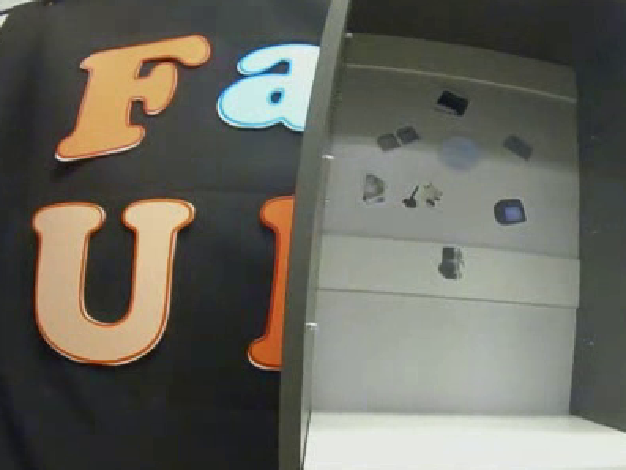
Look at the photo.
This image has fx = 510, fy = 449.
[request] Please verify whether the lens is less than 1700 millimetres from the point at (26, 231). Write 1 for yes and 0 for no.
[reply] 1
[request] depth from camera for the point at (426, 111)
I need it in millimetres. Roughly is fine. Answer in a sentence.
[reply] The distance from the camera to the point at (426, 111) is 684 millimetres.
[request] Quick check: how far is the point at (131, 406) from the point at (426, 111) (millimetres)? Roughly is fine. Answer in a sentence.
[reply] A string stretched from the point at (131, 406) to the point at (426, 111) would measure 667 millimetres.
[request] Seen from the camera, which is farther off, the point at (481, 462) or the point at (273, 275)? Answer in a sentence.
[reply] From the camera's viewpoint, the farther of the point at (481, 462) and the point at (273, 275) is the point at (273, 275).
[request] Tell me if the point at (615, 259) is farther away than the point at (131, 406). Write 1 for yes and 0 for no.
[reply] 0
